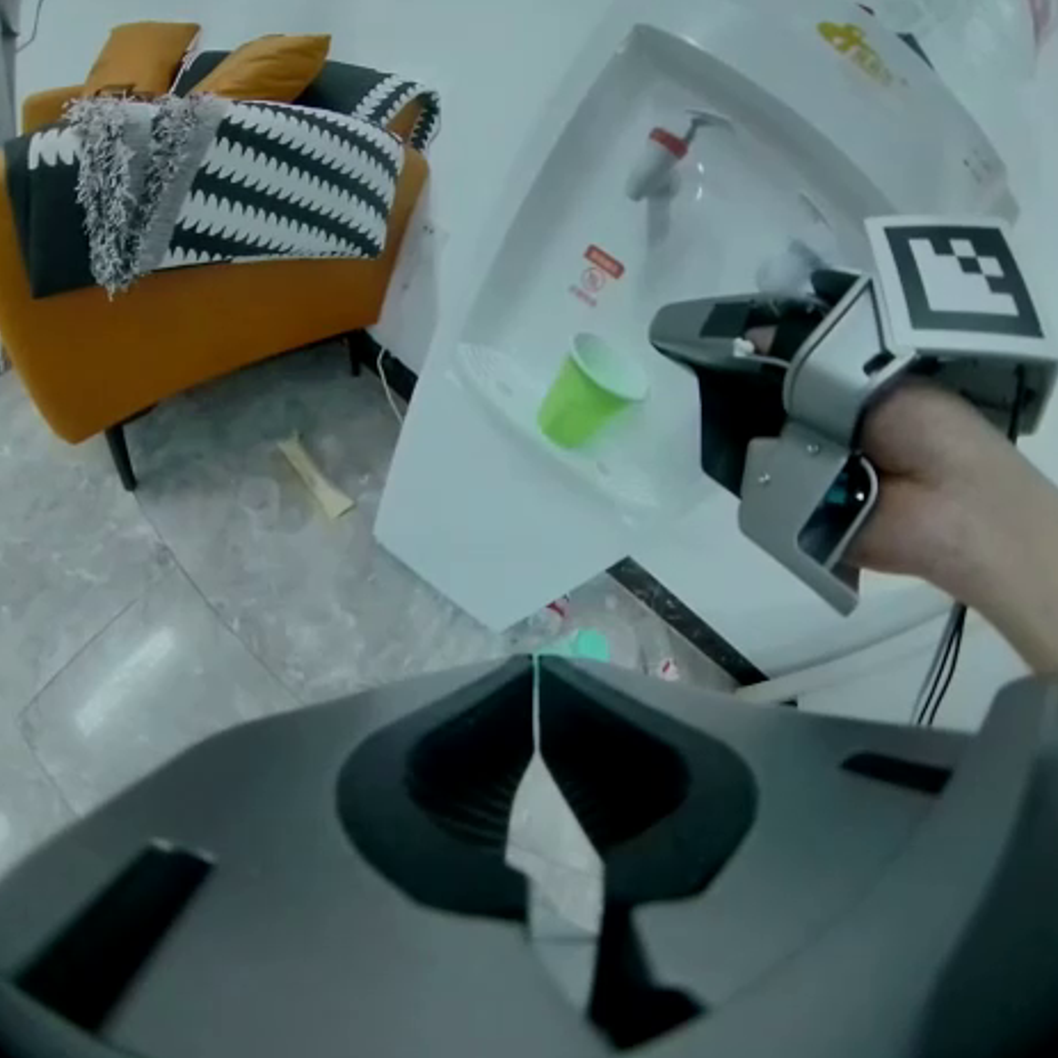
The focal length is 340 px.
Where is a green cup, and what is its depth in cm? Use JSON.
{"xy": [599, 380], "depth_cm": 22.2}
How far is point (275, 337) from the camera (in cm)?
49.3
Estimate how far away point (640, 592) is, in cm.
83.5
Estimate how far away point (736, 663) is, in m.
0.832
